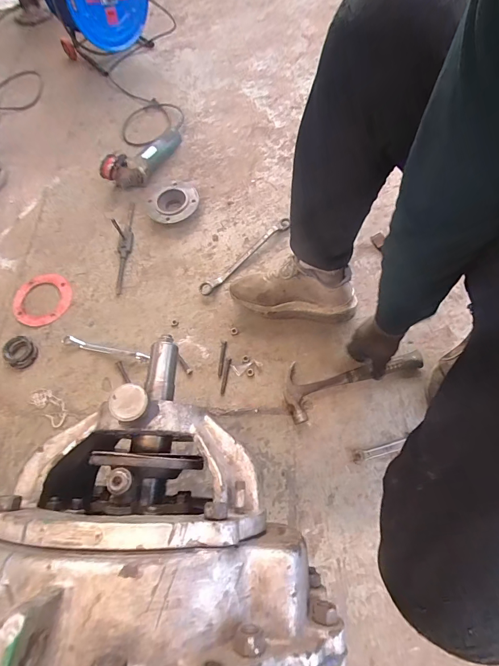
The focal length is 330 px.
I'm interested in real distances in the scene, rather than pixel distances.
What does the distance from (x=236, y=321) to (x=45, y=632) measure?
0.632m

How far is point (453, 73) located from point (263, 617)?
0.514 m

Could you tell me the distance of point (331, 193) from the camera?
536 millimetres

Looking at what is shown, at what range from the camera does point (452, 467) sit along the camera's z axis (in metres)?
0.359

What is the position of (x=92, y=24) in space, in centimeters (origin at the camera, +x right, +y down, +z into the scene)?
(-54.3, -106.4, 112.7)

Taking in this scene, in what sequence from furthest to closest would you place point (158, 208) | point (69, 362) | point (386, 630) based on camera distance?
1. point (158, 208)
2. point (69, 362)
3. point (386, 630)

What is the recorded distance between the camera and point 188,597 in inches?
11.34

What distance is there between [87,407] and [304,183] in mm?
657

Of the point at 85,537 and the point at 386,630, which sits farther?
the point at 386,630

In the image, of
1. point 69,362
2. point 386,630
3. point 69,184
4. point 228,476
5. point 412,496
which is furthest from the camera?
point 69,184

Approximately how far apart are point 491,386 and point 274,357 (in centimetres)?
44.5

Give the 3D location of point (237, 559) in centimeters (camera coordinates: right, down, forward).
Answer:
(-1.2, 22.9, 32.9)

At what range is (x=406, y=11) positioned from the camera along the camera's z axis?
359 millimetres

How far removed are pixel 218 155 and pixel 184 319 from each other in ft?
1.851

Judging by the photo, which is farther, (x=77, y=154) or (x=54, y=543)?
(x=77, y=154)

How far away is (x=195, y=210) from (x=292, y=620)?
92.0 cm

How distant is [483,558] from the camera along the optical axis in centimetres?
29.9

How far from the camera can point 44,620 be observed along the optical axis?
241mm

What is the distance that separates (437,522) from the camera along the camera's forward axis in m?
0.327

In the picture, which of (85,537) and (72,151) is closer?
(85,537)

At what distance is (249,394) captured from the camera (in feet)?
2.442

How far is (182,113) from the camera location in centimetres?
111.0

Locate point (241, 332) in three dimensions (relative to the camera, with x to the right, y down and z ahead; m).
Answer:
(-0.020, -0.001, 0.801)
